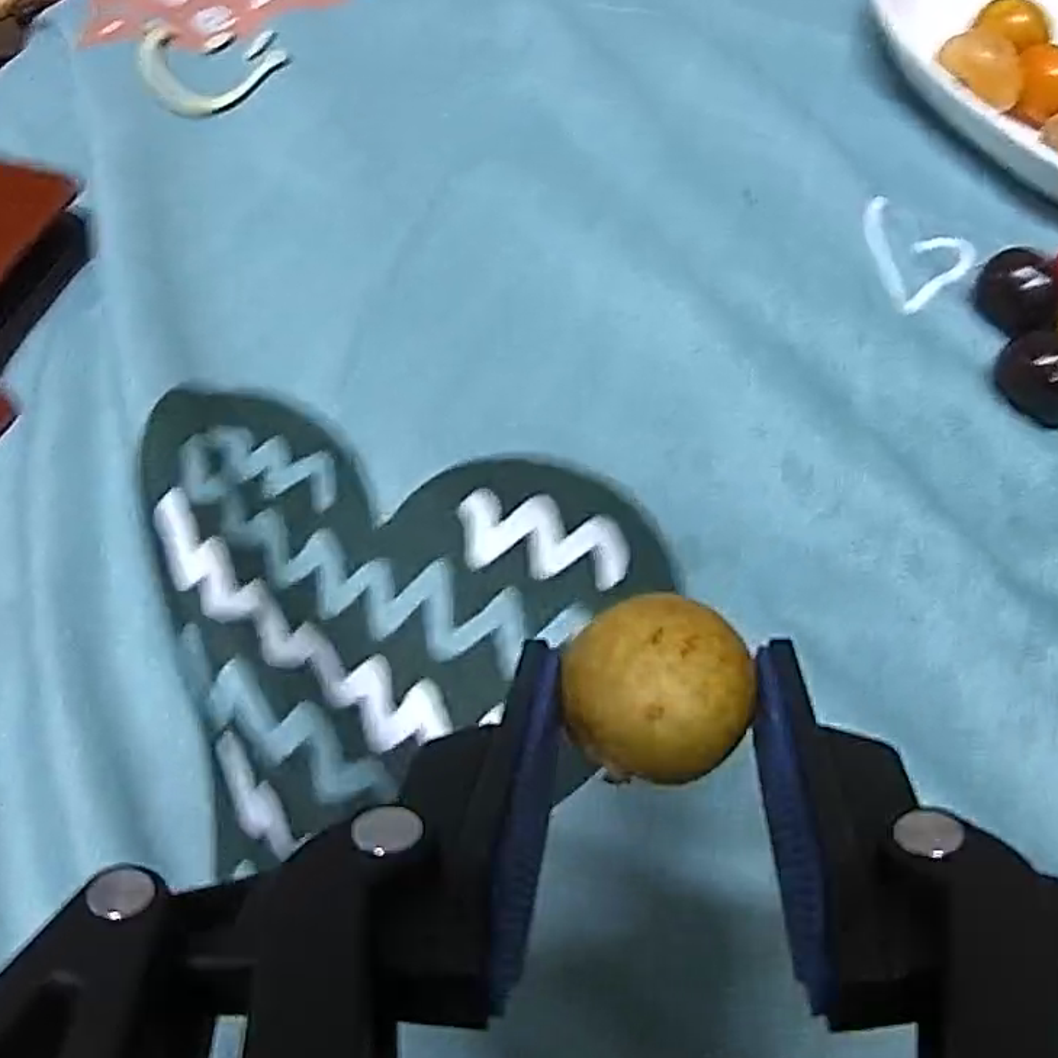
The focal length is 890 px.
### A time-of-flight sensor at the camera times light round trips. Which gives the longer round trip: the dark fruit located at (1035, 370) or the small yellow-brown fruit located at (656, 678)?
The dark fruit

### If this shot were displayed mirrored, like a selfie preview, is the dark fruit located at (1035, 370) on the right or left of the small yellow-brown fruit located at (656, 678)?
Left

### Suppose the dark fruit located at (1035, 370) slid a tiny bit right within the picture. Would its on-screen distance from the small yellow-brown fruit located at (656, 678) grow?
Yes

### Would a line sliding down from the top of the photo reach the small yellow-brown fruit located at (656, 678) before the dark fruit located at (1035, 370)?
No

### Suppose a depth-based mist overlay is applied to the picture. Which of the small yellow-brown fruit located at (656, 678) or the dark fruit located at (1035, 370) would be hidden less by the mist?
The small yellow-brown fruit

